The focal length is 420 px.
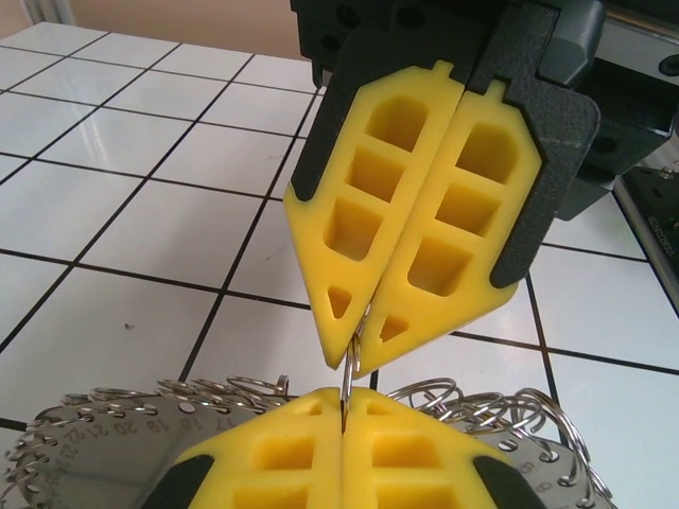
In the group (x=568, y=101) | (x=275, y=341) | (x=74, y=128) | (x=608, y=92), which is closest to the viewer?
(x=568, y=101)

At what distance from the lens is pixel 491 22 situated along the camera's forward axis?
0.283ft

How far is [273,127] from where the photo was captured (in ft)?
1.366

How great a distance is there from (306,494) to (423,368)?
0.190m

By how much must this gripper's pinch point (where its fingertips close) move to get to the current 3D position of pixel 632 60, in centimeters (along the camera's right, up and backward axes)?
(6.9, 8.1, -0.5)

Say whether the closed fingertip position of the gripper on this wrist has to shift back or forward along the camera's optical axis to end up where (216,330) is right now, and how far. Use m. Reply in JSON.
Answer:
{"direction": "forward", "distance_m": 0.150}

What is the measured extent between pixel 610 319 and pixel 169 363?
0.907 feet

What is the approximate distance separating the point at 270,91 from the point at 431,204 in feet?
1.432

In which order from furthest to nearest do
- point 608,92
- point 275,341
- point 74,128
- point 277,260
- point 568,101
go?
point 74,128, point 277,260, point 275,341, point 608,92, point 568,101

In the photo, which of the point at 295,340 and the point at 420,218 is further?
the point at 295,340

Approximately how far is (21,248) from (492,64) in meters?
0.309

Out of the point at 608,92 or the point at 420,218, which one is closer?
the point at 420,218

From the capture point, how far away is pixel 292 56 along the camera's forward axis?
0.592 metres

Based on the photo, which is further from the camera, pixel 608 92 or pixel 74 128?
pixel 74 128

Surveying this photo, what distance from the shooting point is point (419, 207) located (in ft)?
0.277

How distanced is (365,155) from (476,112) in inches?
0.93

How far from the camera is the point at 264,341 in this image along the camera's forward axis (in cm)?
24.1

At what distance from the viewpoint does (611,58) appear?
0.100 m

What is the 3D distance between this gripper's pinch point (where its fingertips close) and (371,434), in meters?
0.023

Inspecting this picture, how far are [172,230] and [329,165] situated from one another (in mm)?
243

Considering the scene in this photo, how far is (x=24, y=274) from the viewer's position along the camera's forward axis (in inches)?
10.24

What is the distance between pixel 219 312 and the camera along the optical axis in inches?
9.94

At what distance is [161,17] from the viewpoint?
1.931 ft

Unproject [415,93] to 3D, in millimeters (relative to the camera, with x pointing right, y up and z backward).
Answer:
(16, 33, -85)

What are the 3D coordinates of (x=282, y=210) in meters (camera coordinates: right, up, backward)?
(-0.042, 0.036, -0.326)

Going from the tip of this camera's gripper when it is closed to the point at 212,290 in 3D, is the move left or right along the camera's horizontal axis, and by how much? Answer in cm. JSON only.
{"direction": "left", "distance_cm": 8.0}

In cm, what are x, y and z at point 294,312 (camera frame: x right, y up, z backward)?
(-2.6, -3.4, -25.8)
